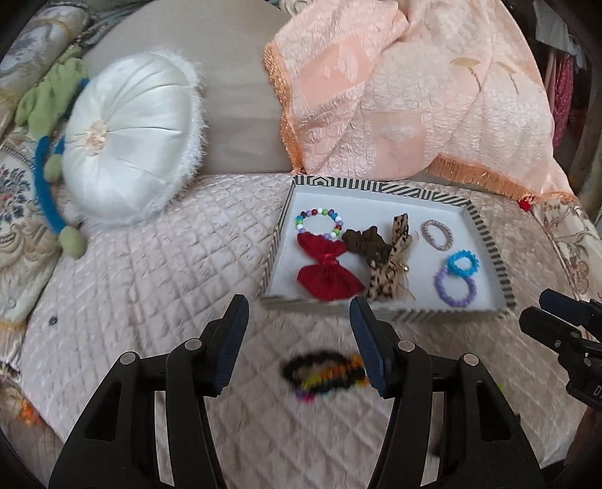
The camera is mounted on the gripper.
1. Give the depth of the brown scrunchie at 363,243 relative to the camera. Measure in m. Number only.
0.292
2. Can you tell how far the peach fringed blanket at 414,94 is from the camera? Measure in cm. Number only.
32.3
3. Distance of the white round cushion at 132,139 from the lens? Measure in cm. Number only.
29.2
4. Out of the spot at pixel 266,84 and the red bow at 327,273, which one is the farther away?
spot at pixel 266,84
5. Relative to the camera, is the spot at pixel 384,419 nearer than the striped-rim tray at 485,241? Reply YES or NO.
YES
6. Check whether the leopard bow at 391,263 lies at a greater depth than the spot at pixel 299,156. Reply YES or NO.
NO
